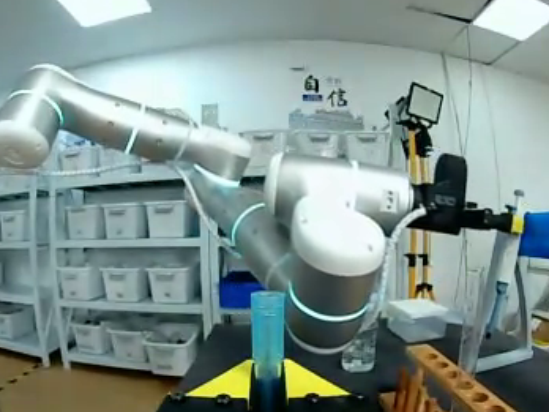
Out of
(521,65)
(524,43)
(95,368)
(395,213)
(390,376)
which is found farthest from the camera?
(521,65)

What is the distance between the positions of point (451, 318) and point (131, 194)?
7.734 ft

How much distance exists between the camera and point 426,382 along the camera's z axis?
432 millimetres

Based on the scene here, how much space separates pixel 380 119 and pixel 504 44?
4.906 feet

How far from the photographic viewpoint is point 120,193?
2428mm

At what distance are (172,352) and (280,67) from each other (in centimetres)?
229.2

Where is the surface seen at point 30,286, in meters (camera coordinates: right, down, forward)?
(-2.228, 0.669, 2.375)

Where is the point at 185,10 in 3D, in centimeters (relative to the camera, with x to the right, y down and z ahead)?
(-65.7, -149.9, 214.7)

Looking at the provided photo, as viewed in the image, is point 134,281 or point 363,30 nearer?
point 134,281

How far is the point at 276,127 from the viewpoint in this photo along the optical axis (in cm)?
257.2

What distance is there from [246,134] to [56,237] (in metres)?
1.52

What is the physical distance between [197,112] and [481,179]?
2503 mm

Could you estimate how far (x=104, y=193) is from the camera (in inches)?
95.86

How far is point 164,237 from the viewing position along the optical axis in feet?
6.67

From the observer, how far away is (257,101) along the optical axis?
2.59 meters

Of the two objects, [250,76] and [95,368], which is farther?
[250,76]

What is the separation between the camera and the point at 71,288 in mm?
1946

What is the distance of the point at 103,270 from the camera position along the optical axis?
6.473ft

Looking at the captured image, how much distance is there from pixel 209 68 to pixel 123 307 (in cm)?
198.9

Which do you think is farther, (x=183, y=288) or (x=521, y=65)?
(x=521, y=65)

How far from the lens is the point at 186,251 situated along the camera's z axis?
2.42m

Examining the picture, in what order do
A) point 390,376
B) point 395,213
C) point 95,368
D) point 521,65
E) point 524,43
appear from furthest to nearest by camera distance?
1. point 521,65
2. point 524,43
3. point 95,368
4. point 390,376
5. point 395,213

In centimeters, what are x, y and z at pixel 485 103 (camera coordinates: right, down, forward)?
(199.7, -103.4, 261.9)
